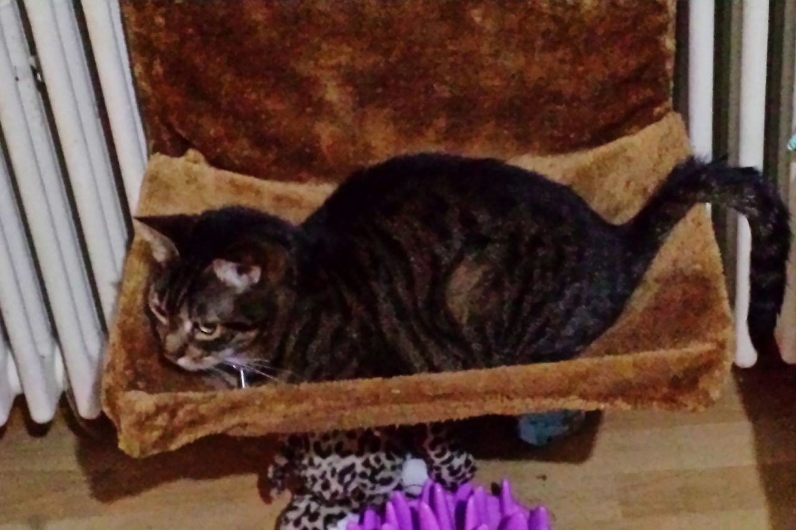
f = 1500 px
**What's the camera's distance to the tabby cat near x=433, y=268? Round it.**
Its depth is about 1.11 m.

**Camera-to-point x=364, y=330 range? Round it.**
Close to 1.10 m.

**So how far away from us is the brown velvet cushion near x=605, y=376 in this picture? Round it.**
Estimated at 1.02 m.

